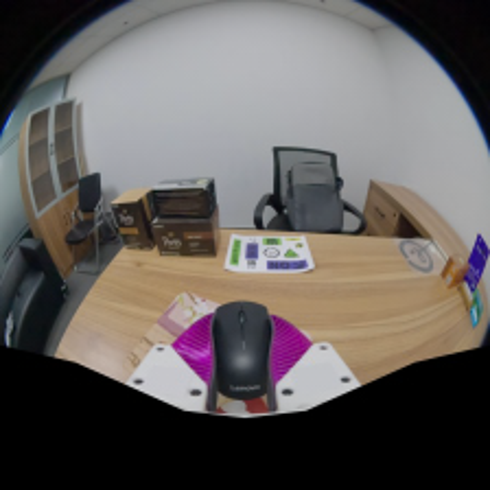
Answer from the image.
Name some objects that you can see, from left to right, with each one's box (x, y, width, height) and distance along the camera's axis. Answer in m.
- black office chair: [66, 173, 50, 100]; 1.350 m
- brown cardboard box: [112, 188, 43, 61]; 0.405 m
- brown cardboard box: [151, 208, 68, 48]; 0.420 m
- white sticker sheet: [225, 234, 90, 39]; 0.457 m
- purple sign: [245, 243, 13, 17]; 0.477 m
- black office chair: [254, 147, 111, 87]; 1.078 m
- black chair: [254, 147, 111, 87]; 1.088 m
- gray backpack: [287, 162, 56, 72]; 0.993 m
- wooden cabinet: [363, 182, 64, 56]; 0.930 m

